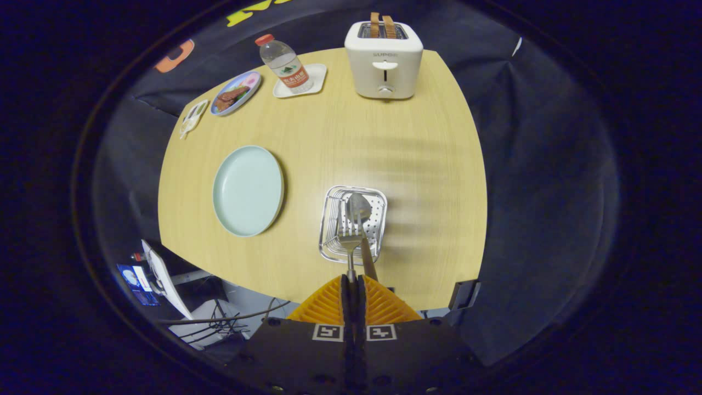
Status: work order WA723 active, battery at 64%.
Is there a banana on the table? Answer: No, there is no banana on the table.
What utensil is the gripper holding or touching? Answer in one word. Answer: Fork
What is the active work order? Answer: The active work order is WA723.
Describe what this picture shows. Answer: A gripper with yellow fingers reaches over a light wooden table that has a metal basket with utensils, plates, a bottle on a small tray and a white toaster with bread in it.
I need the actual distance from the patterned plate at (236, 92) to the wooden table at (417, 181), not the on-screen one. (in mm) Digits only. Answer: 590
